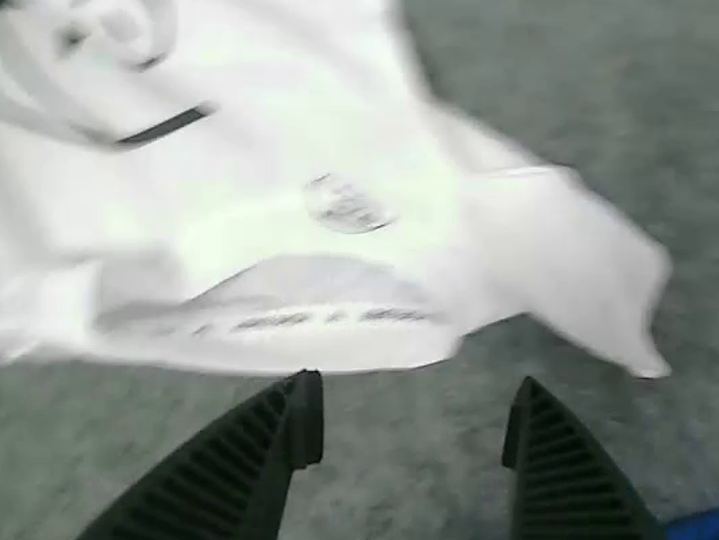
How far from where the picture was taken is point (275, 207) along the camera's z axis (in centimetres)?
23.8

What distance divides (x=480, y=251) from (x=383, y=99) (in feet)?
0.24

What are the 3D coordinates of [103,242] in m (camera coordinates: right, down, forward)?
(-0.097, -0.010, 0.231)

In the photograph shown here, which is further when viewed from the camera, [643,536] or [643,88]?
[643,88]

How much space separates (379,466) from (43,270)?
0.517ft

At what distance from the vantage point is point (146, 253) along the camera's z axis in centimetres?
23.4

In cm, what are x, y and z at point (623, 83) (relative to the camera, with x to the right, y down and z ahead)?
(10.5, -7.4, 24.9)

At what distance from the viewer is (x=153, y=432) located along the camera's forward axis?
0.25 meters

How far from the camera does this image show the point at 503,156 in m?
0.25

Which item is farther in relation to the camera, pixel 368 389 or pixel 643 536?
pixel 368 389

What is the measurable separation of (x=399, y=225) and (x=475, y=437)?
3.96 inches

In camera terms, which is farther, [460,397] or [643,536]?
[460,397]

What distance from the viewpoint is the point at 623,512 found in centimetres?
8.8

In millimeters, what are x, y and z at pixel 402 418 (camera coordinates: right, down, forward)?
(18, 64, 263)

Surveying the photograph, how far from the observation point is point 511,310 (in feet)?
0.86

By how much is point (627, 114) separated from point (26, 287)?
244 mm

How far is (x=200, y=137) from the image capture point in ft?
0.75

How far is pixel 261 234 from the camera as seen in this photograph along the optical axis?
239mm

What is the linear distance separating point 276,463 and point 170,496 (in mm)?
21

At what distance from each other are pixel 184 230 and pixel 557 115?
15.3 centimetres

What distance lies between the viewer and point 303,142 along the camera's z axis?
0.772 ft
